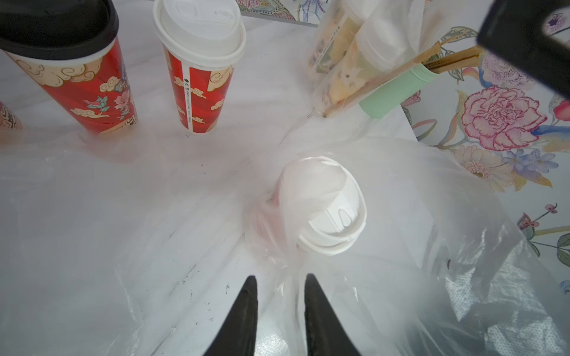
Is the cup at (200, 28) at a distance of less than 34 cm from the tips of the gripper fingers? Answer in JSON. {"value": true}
